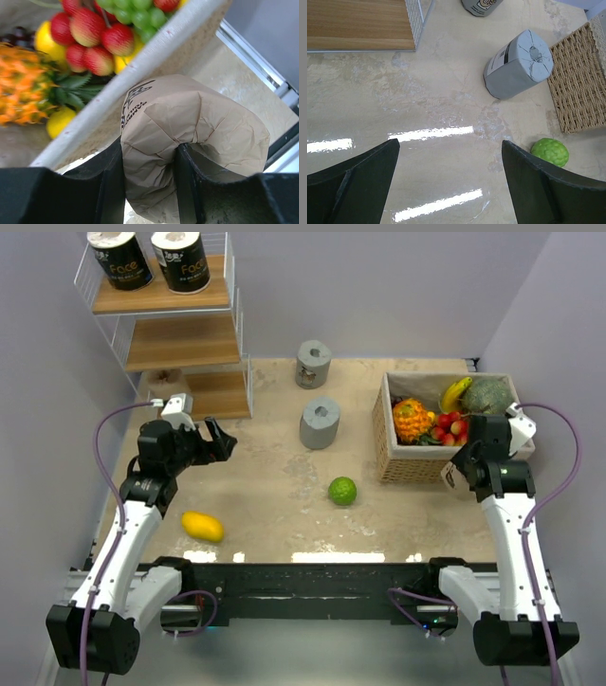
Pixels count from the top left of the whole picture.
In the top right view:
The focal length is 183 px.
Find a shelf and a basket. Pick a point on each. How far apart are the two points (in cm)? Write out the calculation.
Shelf: at (359, 23), depth ≈ 32.8 cm
Basket: at (580, 84), depth ≈ 44.7 cm
Difference in the image plane ≈ 49.1 cm
Depth difference = 44.7 - 32.8 = 11.9 cm
Straight-line distance = sqrt(difference in the image plane^2 + depth difference^2) = sqrt(49.1^2 + 11.9^2) = 50.5 cm
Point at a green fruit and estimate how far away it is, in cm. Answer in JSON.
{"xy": [550, 151], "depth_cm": 38.4}
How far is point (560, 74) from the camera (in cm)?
49.0
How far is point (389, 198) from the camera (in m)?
0.29
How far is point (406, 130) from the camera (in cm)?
32.9
